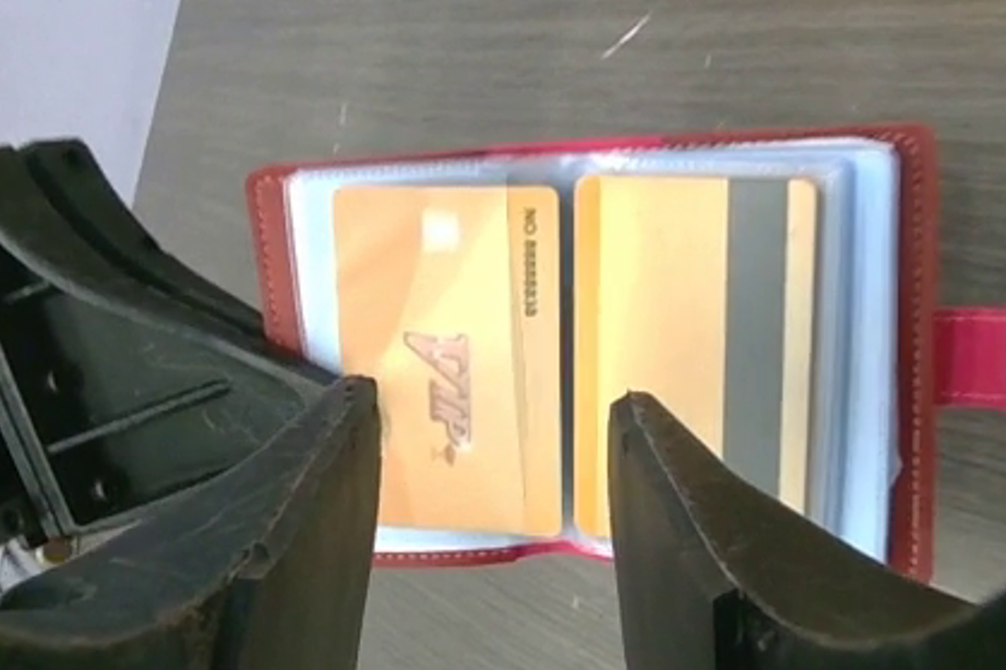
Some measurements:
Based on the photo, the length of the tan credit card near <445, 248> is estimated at 8.0 cm.
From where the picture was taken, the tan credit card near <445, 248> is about 23.3 cm away.
